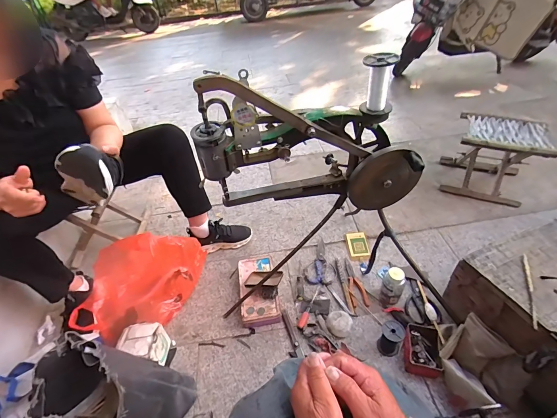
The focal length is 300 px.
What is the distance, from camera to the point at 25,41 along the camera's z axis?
2.173 ft

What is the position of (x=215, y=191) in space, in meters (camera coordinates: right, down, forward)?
(-0.267, -0.075, 1.278)

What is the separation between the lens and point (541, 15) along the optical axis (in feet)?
4.221

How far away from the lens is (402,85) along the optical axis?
5.644 ft

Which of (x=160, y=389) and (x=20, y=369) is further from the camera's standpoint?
(x=20, y=369)

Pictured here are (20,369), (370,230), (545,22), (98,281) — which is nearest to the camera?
(20,369)

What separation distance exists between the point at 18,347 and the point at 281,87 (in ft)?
5.880

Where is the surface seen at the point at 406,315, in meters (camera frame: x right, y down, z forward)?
(0.360, 0.299, 0.846)

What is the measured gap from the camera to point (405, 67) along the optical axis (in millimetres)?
1811

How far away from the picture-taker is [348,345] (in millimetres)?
820

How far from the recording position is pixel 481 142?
93.1 centimetres

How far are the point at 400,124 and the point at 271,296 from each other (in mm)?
1063

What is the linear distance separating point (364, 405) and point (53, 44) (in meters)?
0.957

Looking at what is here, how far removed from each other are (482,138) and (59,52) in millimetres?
1182

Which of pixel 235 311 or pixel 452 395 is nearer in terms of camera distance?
pixel 452 395

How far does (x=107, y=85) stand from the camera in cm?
241.7

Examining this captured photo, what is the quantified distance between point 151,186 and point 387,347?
1.142 meters

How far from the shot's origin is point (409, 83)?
170.8 cm

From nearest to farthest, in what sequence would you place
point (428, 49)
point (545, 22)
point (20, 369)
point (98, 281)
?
point (20, 369) → point (98, 281) → point (545, 22) → point (428, 49)

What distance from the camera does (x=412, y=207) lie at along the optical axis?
1.062m

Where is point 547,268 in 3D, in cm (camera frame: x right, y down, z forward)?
(59.6, 13.3, 66.9)

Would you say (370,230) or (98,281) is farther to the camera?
(370,230)

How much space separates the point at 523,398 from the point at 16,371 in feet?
3.863
